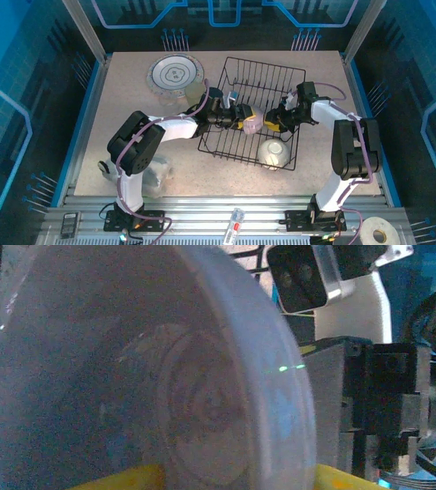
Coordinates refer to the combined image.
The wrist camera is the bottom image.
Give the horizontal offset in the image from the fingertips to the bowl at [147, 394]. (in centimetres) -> I'd say 3.1 centimetres to the left.
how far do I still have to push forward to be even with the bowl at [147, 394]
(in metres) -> The bowl at [147, 394]: 0.039 metres.
